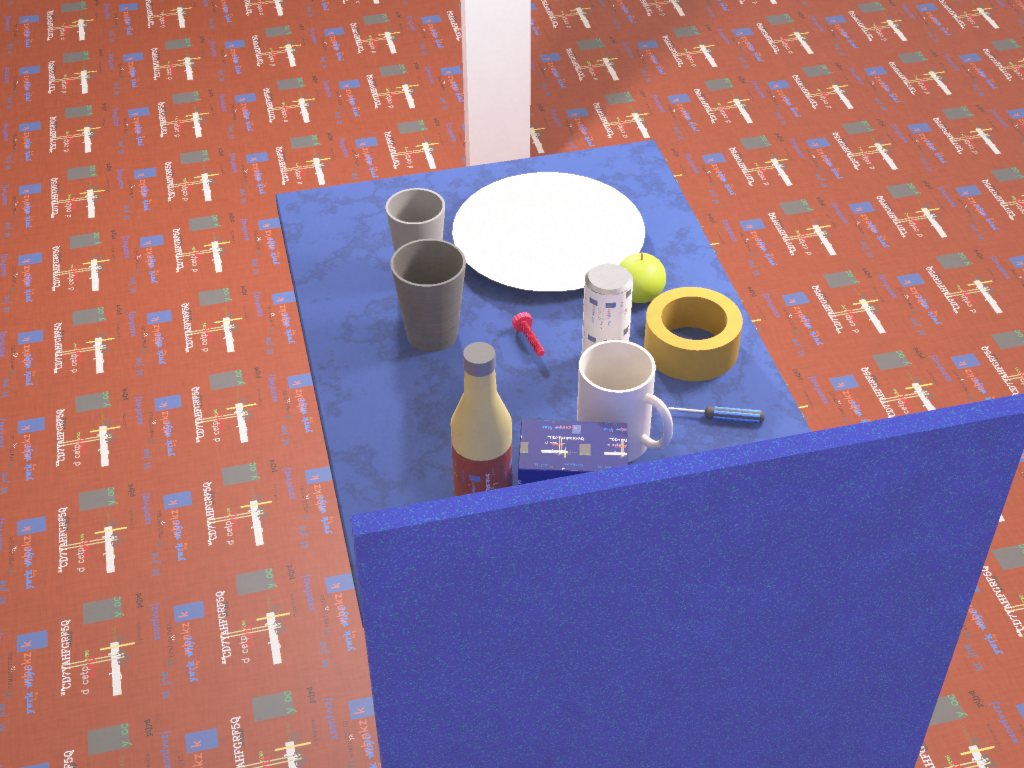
closer one (the plate near [546, 230], the mug near [622, 406]) = mug
the plate near [546, 230] → the bottle near [480, 427] length (cm) = 53
farther from lens, the bottle near [480, 427] or the spot at pixel [566, 111] = spot at pixel [566, 111]
distance between the spot at pixel [566, 111] and the mug near [622, 406] (cm) = 197
depth reading for the spot at pixel [301, 369] (cm) = 277
depth reading for the spot at pixel [648, 415] (cm) = 157
